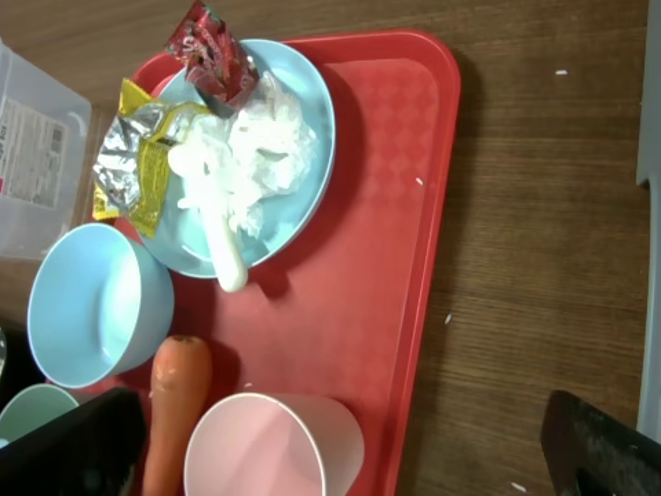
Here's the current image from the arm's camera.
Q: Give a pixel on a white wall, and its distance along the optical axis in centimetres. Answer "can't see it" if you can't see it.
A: can't see it
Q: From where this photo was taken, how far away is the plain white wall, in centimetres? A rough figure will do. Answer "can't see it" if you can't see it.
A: can't see it
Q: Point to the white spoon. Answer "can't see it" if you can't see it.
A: column 229, row 265
